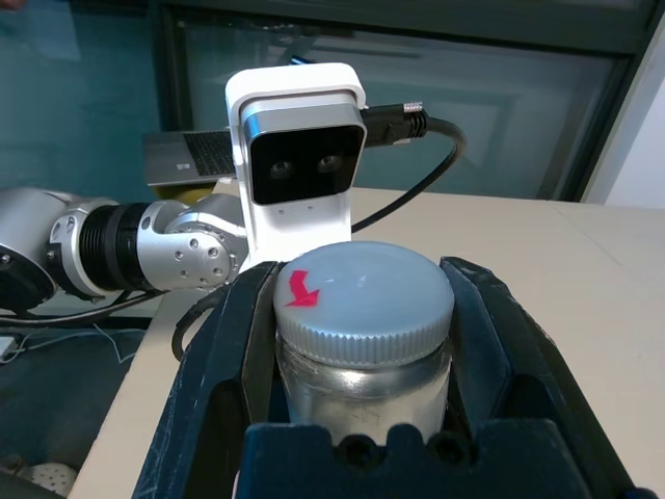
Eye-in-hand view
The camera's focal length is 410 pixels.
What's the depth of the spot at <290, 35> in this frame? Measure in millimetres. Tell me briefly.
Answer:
The camera is 1188 millimetres from the spot at <290, 35>.
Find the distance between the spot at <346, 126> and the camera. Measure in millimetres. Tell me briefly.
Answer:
Somewhere near 164 millimetres.
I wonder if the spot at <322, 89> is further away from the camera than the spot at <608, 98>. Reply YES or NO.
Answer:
NO
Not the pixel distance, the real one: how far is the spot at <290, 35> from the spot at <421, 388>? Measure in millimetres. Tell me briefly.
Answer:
About 1274 millimetres.
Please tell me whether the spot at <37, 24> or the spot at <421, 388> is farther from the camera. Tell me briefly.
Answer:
The spot at <37, 24> is more distant.
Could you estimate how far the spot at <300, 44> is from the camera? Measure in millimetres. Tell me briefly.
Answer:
It's roughly 1198 millimetres from the lens.
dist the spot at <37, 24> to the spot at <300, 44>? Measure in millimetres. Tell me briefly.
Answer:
approx 714 millimetres
